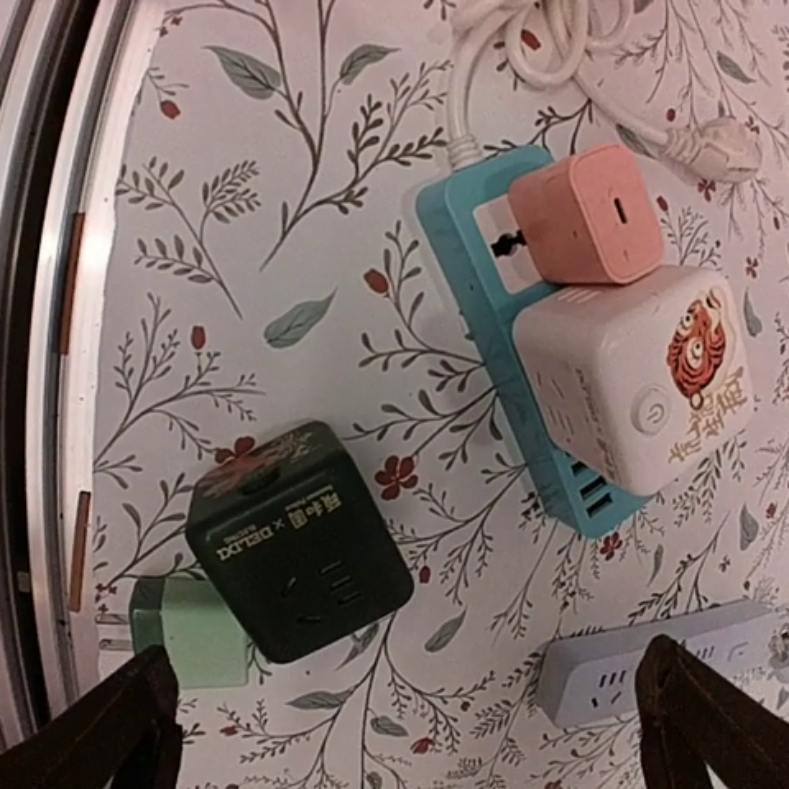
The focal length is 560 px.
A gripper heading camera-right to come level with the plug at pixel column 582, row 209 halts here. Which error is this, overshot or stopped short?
stopped short

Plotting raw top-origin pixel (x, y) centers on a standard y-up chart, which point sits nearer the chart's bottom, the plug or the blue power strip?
the plug

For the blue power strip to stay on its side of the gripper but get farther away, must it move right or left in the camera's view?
right

